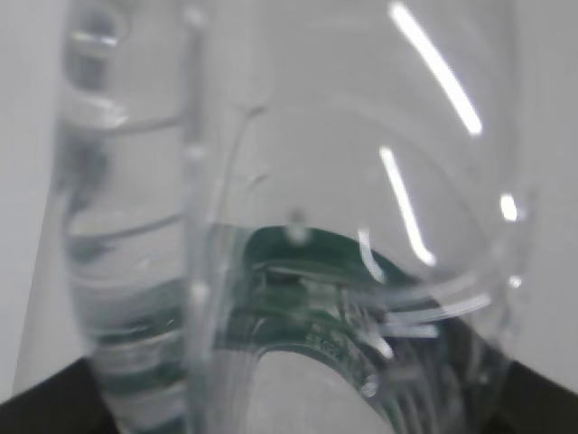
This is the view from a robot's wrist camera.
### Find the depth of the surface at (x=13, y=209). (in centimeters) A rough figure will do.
About 40 centimeters

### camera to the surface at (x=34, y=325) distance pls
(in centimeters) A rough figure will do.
About 43 centimeters

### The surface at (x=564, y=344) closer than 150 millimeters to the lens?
Nope

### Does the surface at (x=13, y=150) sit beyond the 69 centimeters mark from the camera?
Nope

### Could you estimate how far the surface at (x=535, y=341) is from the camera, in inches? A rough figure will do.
About 13 inches

